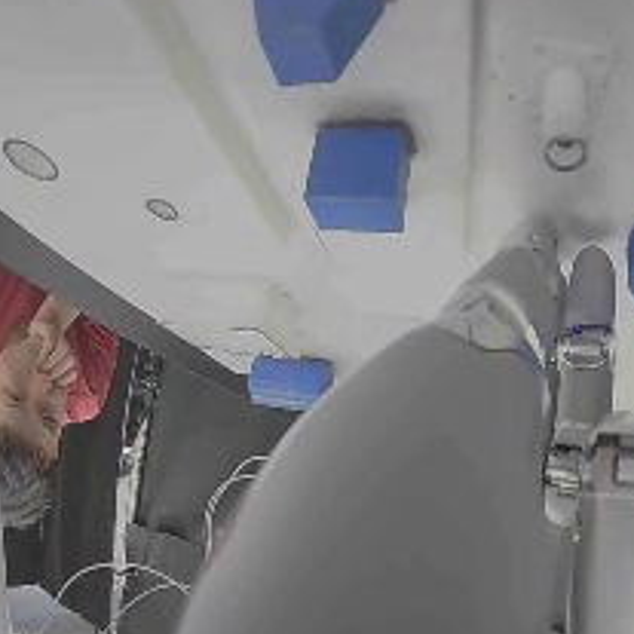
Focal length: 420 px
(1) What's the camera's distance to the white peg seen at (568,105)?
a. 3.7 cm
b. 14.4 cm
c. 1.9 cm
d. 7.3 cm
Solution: d. 7.3 cm
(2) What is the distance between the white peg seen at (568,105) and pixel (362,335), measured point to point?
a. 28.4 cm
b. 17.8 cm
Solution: b. 17.8 cm
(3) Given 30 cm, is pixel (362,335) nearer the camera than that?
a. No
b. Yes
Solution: b. Yes
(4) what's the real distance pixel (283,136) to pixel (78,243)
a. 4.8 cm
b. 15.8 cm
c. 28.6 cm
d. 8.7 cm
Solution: b. 15.8 cm
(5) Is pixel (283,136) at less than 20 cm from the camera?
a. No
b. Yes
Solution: b. Yes
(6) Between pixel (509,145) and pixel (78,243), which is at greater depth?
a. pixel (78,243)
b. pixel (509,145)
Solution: a. pixel (78,243)
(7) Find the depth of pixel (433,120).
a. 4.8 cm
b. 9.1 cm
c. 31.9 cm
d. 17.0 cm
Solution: b. 9.1 cm
